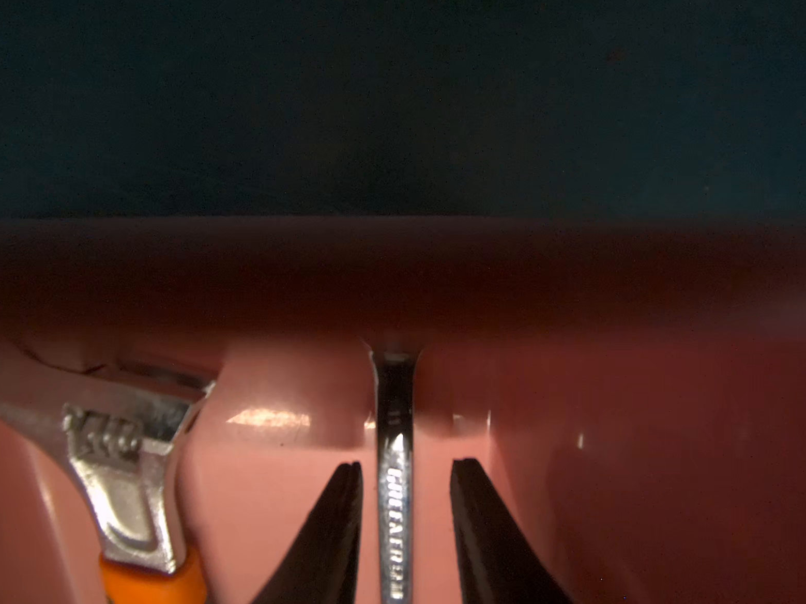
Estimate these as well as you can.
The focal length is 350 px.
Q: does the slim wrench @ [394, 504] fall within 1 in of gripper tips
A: Yes
